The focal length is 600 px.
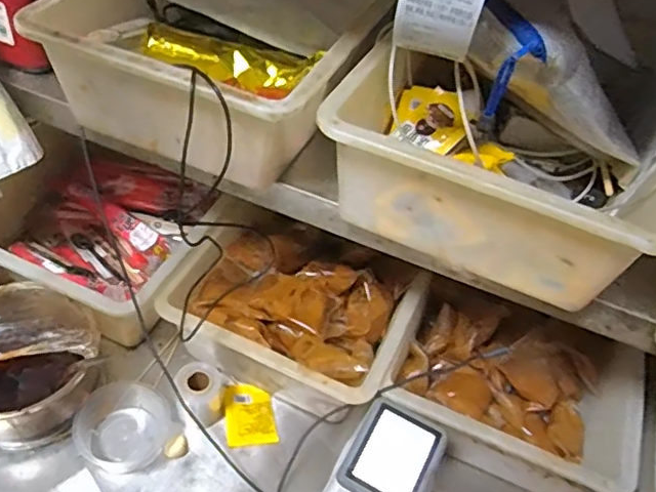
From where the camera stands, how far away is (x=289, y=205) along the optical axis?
589mm

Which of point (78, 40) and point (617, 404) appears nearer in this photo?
point (78, 40)

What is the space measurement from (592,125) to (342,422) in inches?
16.47

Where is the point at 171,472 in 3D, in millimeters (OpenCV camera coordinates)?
(-177, 256, 659)

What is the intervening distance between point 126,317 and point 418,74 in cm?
43.1

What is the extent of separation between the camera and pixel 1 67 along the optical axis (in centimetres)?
63.6

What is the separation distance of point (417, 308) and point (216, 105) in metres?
0.37

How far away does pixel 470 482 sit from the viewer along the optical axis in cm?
69.9

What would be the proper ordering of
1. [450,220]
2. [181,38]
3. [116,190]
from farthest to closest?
[116,190]
[181,38]
[450,220]

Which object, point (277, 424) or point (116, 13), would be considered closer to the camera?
point (116, 13)

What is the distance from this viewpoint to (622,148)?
525 mm

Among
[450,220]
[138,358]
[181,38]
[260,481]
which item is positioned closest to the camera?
[450,220]

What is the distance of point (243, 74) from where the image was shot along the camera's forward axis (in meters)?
0.60

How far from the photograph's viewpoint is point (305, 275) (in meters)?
0.74

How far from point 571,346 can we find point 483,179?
1.297 ft

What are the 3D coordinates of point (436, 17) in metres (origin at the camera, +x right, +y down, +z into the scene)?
(0.073, -0.156, 0.419)

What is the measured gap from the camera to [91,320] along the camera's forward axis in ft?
2.22

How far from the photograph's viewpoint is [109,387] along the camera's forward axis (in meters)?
0.69

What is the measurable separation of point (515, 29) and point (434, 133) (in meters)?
0.17

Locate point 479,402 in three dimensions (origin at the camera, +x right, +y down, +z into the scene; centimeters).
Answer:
(17.9, 18.7, 72.0)

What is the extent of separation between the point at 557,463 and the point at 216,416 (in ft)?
1.24

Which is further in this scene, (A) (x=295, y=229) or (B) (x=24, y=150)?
(A) (x=295, y=229)

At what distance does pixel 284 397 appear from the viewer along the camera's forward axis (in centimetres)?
73.7
